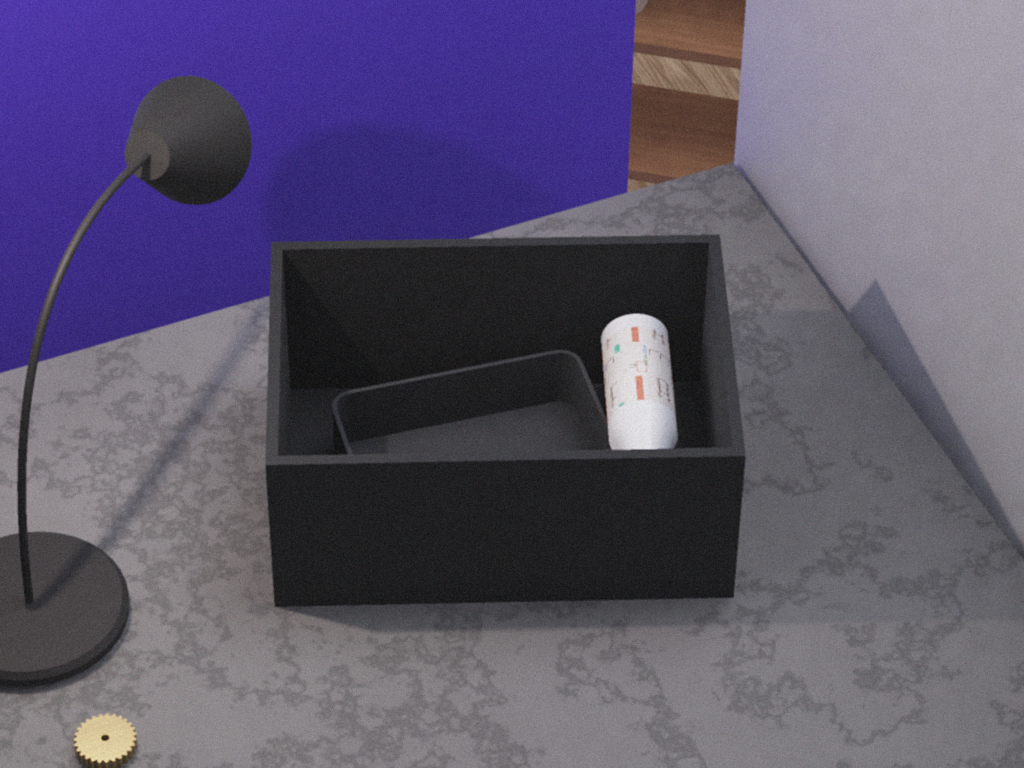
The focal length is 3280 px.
> Estimate the camera's range to the gear near 105,742. In m, please. Number only.
2.59
> how far the bottle near 638,384 from pixel 160,199
In m, please. Number only.
0.65
> How far from the camera would you say pixel 160,199 is? In m, please. Number only.
3.17
> Does the bottle near 638,384 lie beyond 2 meters of the camera? Answer yes or no.
yes
